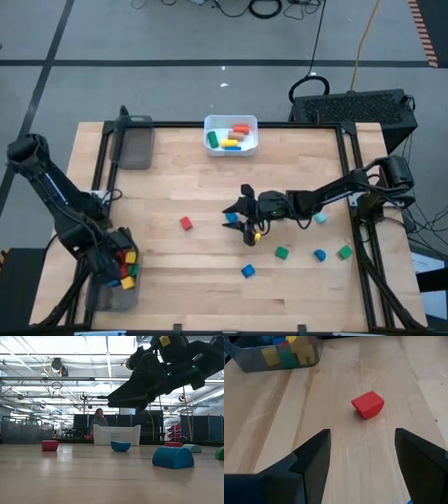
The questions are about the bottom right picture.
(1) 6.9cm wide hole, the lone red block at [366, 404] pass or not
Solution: yep
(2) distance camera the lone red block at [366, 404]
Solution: 25.4cm.
